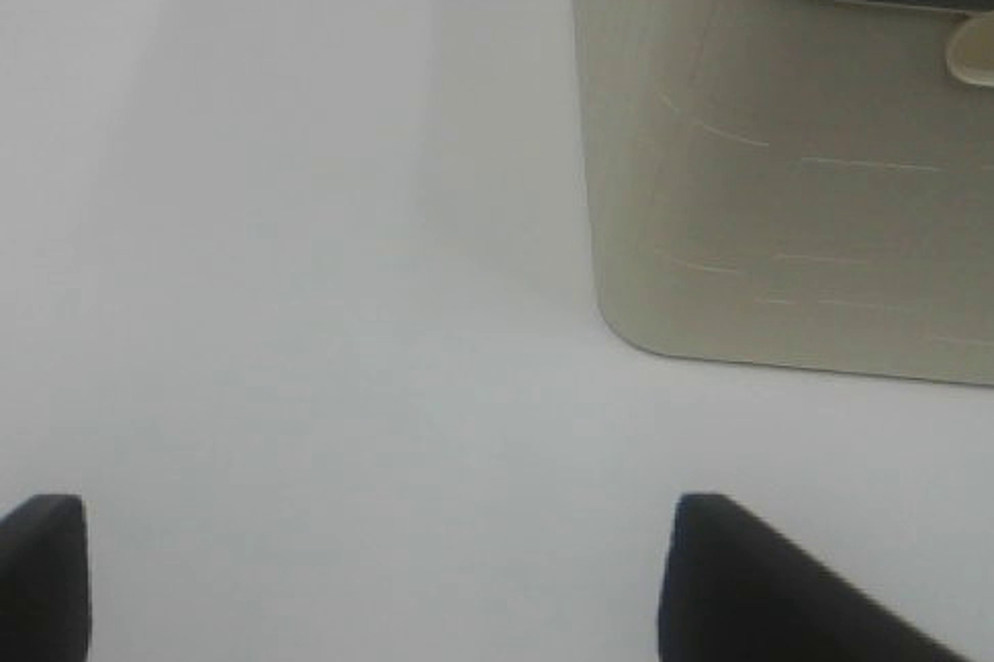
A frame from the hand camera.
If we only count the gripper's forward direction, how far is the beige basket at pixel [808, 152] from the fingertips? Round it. About 23 centimeters along the axis.
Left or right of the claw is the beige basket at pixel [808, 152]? Should be right.
